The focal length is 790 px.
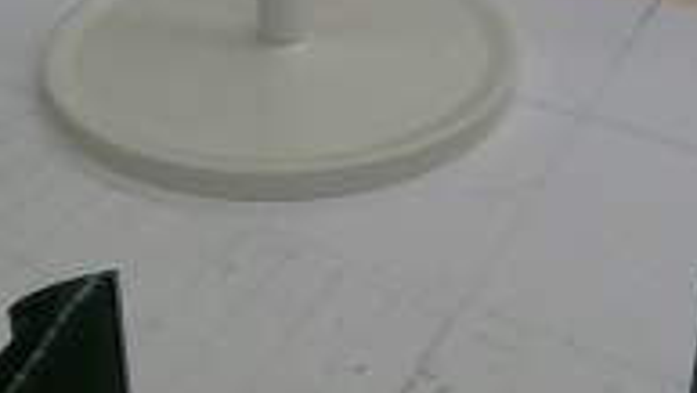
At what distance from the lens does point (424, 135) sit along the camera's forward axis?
29.8cm

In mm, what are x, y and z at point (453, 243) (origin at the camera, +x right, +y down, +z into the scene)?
(35, 16, 266)

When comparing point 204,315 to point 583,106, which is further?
point 583,106

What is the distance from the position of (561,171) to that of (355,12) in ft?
0.432

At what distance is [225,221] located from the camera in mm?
274

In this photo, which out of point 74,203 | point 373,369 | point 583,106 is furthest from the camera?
point 583,106

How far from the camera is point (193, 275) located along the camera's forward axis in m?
0.253

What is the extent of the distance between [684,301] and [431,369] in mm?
87

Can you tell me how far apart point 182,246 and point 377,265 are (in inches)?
2.60

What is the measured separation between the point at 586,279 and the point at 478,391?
61 millimetres

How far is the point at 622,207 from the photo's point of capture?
28.4 centimetres

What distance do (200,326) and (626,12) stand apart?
0.284 meters

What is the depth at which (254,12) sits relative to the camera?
1.243 ft

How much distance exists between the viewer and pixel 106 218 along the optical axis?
27.5 centimetres

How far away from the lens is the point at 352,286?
9.83 inches

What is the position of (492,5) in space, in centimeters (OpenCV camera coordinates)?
(6.8, -8.9, 38.5)

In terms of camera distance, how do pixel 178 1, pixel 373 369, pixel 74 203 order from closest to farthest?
pixel 373 369 → pixel 74 203 → pixel 178 1

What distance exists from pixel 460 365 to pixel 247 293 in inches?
2.77

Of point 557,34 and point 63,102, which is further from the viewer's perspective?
point 557,34

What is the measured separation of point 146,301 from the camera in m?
0.243

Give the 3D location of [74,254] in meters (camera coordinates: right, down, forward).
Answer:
(-0.092, 0.020, 0.260)

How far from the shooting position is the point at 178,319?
0.778ft

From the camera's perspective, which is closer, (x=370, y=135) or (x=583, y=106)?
(x=370, y=135)
